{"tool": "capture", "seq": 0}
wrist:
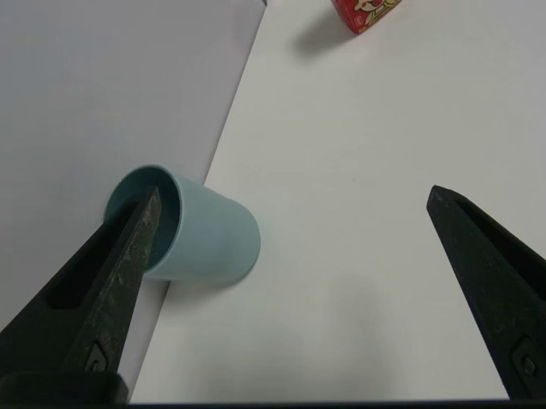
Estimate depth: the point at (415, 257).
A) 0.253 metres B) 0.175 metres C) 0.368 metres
A
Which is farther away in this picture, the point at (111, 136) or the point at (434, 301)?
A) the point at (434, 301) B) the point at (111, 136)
B
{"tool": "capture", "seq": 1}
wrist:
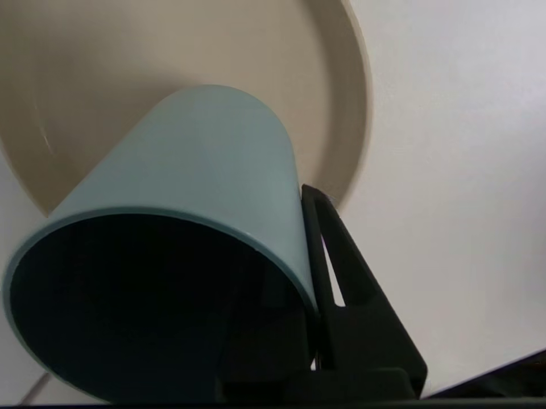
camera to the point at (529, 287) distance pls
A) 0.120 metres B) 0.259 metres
B
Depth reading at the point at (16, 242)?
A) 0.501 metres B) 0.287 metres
B
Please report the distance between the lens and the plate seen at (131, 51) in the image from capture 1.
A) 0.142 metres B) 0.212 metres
B
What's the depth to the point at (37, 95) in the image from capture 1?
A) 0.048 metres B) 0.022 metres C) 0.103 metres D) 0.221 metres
D
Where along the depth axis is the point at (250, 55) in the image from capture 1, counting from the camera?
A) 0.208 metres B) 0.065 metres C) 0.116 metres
A
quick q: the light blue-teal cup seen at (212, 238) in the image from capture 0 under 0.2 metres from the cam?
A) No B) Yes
A
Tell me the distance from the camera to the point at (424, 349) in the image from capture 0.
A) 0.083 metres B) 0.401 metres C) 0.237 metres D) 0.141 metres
C
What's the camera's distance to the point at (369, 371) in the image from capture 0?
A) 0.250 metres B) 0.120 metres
A
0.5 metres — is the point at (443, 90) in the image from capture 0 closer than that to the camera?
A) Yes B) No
A
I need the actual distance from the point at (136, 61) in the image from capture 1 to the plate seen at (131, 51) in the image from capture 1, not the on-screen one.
0.006 metres
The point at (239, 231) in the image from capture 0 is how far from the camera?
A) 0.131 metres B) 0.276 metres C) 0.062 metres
B
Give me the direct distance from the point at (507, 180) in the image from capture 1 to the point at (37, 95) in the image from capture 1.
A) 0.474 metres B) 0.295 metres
B
